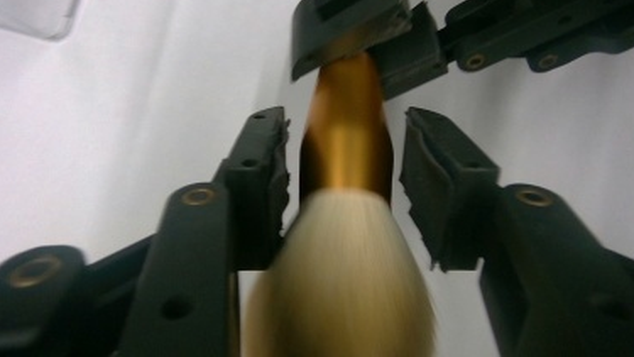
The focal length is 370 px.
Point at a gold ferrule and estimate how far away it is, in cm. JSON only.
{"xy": [347, 151], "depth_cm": 8.3}
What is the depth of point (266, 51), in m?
0.174
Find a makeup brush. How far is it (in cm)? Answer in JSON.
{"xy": [340, 302], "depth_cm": 6.9}
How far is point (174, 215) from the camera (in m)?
0.067
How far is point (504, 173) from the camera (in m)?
0.169
